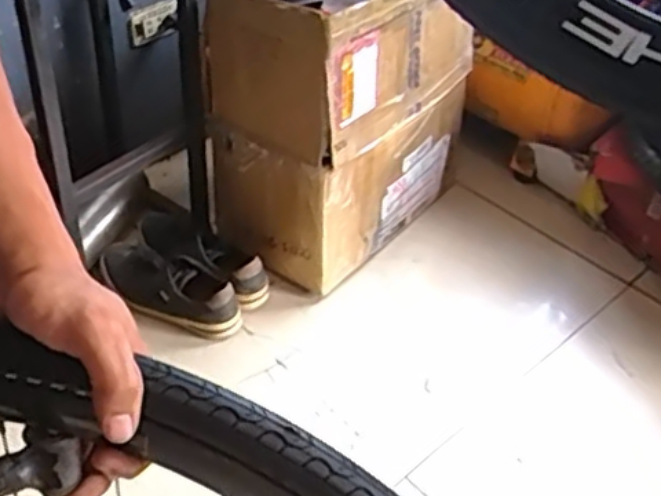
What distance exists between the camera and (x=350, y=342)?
53.26 inches

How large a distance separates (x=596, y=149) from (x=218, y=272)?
27.97 inches

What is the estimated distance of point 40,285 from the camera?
0.419 m

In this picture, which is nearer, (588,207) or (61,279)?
(61,279)

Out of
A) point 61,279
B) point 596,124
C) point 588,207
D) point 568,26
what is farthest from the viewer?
point 588,207

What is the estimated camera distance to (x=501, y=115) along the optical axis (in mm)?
1583

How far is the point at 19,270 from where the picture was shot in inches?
16.69

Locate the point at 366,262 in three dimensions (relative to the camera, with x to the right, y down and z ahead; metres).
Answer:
(0.062, 0.022, 1.474)

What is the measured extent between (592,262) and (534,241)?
0.111m

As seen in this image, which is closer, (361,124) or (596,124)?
(361,124)

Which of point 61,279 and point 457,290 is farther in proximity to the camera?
point 457,290

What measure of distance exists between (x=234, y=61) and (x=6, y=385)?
875mm

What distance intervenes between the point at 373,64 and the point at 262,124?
8.05 inches

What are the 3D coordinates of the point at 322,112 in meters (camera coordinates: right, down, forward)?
(-0.013, -0.201, 1.165)

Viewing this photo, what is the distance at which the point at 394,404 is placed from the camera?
1.262 meters

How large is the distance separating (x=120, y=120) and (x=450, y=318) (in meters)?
0.683

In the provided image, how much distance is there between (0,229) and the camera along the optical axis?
1.385 feet

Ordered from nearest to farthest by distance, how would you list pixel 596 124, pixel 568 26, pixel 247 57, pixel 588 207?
1. pixel 568 26
2. pixel 247 57
3. pixel 596 124
4. pixel 588 207

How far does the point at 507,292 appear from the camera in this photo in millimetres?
1500

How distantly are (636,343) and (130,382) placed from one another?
44.31 inches

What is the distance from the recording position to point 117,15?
53.12 inches

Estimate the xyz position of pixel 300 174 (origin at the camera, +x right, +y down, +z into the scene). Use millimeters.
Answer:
(-49, -118, 1252)

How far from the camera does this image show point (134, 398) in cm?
41.0
